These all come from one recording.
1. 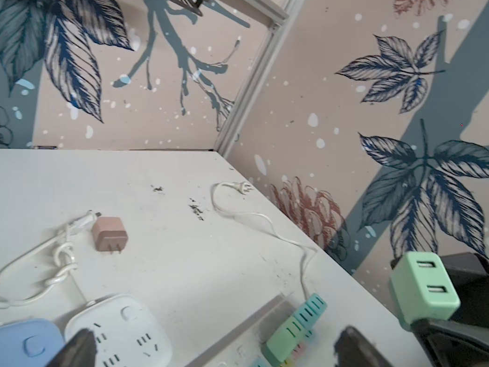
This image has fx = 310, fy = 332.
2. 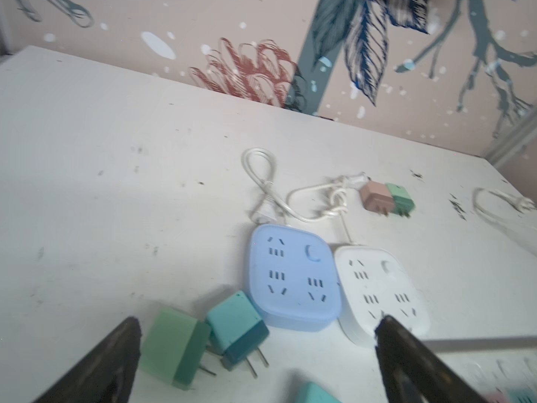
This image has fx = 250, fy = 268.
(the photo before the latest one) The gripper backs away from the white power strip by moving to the right.
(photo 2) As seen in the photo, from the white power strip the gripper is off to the left.
